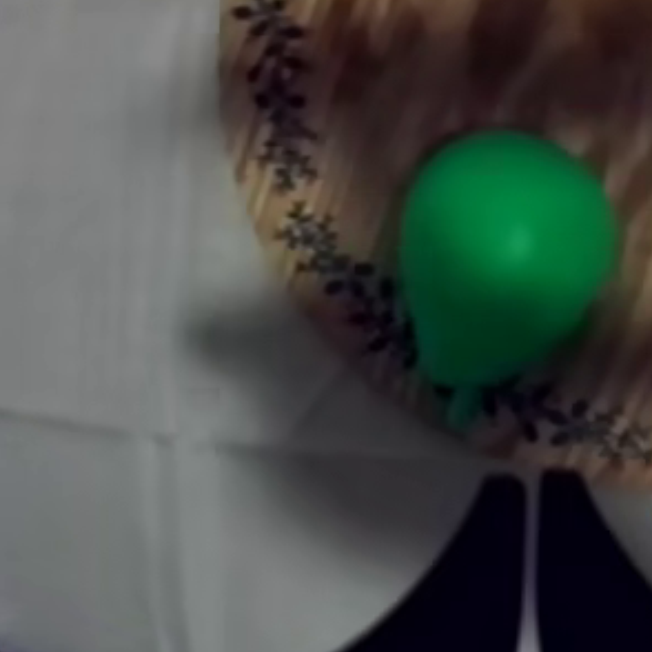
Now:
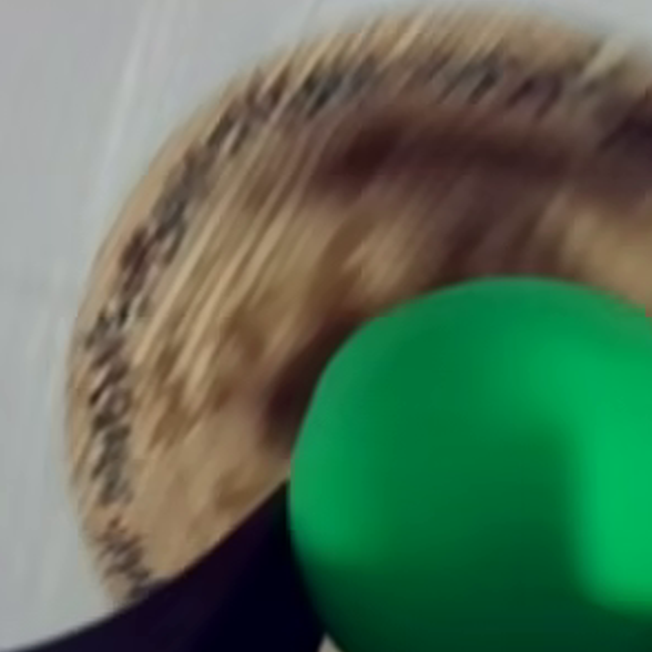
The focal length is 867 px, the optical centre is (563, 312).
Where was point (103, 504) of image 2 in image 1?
[279, 192]
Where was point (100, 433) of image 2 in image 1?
[263, 115]
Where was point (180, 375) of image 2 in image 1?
[357, 24]
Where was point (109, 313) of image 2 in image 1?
out of view
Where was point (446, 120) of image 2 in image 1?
out of view
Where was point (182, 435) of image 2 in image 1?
[367, 90]
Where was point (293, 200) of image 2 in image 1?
out of view
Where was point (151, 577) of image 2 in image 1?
[348, 268]
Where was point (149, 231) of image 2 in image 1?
out of view
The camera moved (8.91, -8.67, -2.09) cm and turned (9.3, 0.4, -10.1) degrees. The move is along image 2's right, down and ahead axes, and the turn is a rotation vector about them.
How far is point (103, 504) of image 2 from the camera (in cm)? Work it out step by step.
In image 1: (279, 192)
Lens distortion: too large to triangulate
Depth by eye: about 30.5 cm
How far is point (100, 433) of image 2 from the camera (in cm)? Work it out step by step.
In image 1: (263, 115)
Lens distortion: too large to triangulate
Depth by eye: about 30.5 cm
